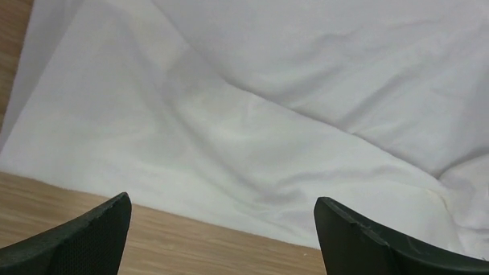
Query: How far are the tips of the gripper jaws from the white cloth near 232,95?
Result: 0.140 m in a straight line.
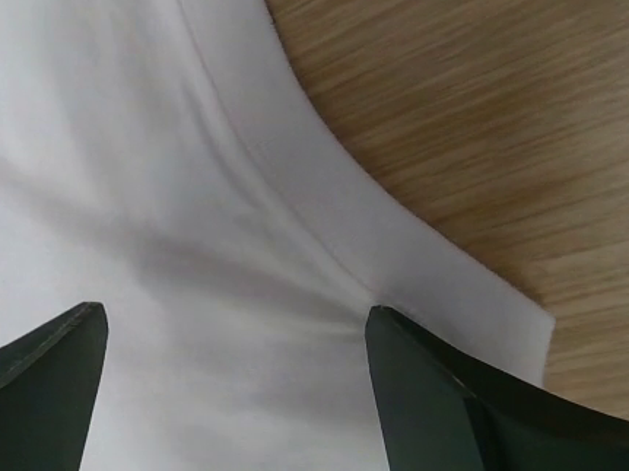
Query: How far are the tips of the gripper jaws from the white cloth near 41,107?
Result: 0.091 m in a straight line.
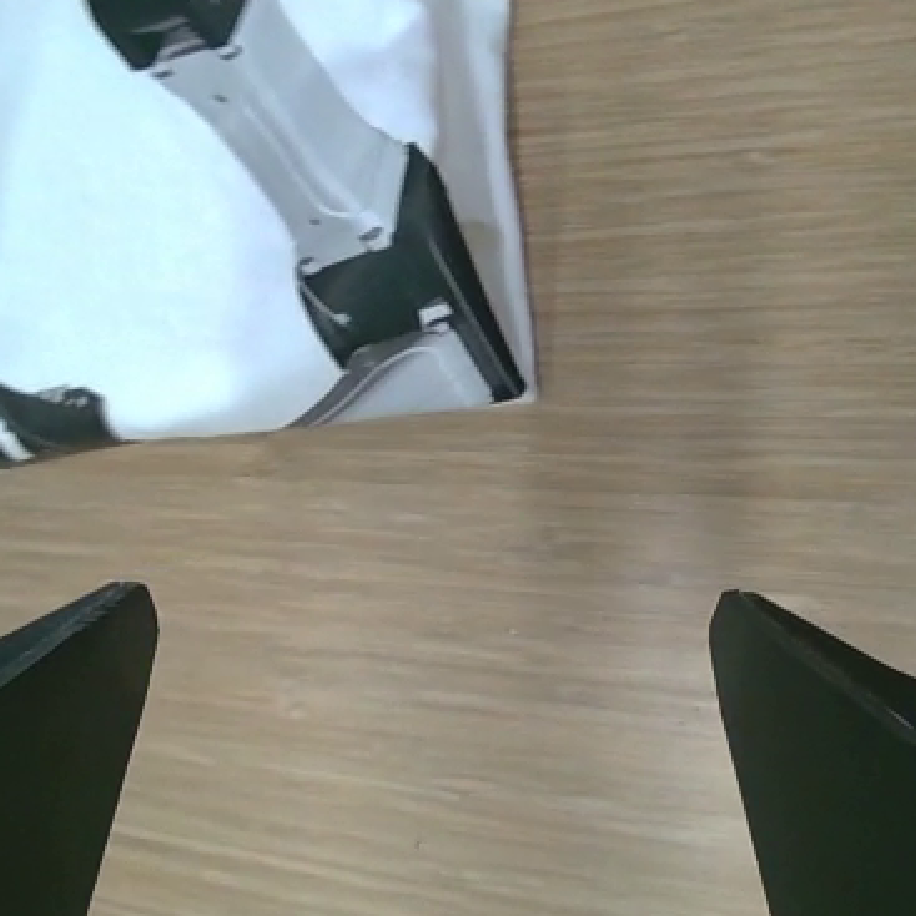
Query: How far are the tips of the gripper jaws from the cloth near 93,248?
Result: 0.224 m in a straight line.
